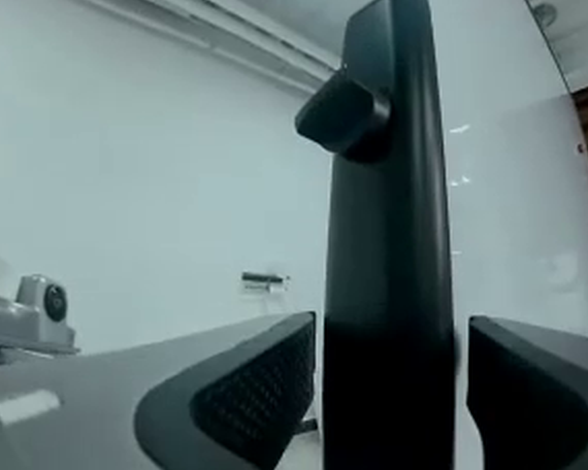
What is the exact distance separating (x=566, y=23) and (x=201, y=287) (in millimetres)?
2889

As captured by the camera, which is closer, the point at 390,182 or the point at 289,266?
the point at 390,182

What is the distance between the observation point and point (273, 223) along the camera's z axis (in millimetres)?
1969

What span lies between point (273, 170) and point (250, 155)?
17.2 centimetres

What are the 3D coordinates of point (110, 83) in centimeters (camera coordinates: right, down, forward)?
(-105.4, -76.3, 156.8)

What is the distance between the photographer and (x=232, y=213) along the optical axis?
6.085ft

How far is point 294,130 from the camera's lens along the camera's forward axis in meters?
2.11

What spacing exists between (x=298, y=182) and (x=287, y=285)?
0.67 meters

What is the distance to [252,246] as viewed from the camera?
1.89 metres

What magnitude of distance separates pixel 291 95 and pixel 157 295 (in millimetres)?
1539

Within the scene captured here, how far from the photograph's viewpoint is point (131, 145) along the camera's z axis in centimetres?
161.8

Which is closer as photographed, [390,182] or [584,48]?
[390,182]

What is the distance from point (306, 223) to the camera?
207.4cm

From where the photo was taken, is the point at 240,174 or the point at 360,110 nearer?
the point at 360,110

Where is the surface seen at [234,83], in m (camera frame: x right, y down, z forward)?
(-0.429, -0.958, 1.926)

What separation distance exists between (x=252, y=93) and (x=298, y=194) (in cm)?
74.3

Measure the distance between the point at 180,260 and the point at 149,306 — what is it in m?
0.27

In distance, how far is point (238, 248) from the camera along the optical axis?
1853 millimetres

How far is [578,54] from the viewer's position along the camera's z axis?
53.11 inches

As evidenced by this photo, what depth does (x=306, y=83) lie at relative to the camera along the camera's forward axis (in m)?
2.09

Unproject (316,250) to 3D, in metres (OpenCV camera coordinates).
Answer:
(0.145, 0.104, 2.087)
